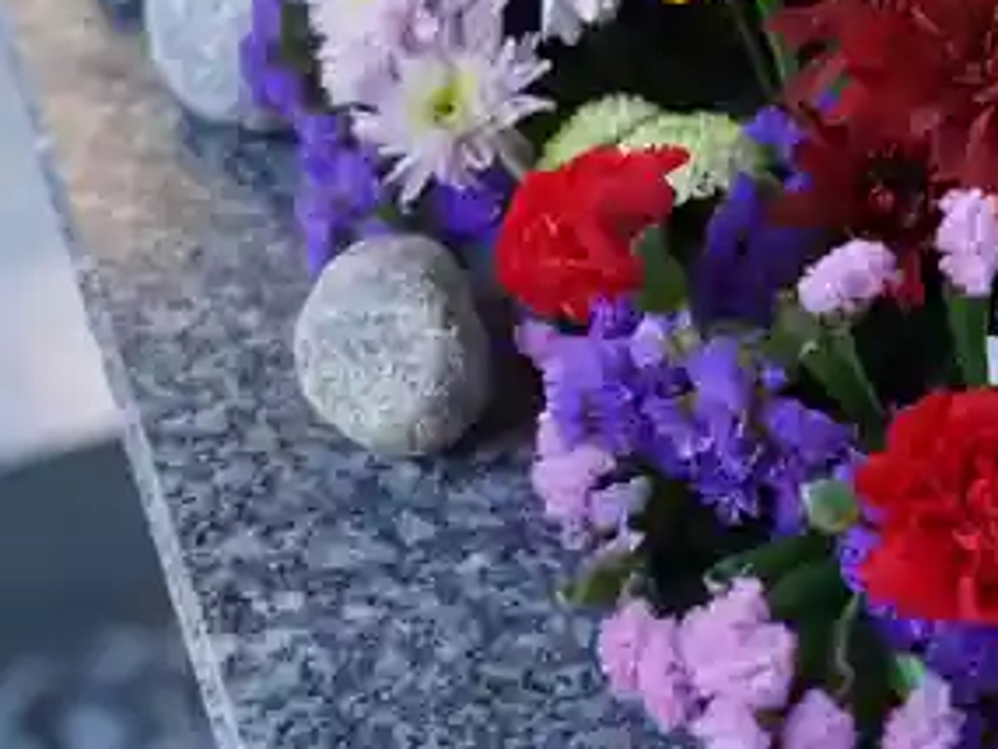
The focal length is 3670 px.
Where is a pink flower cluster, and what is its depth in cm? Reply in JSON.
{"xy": [719, 673], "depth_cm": 71.1}
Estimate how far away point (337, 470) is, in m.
0.826
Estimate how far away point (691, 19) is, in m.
0.860
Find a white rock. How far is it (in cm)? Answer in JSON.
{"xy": [393, 348], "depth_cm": 81.6}
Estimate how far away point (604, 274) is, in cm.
74.9
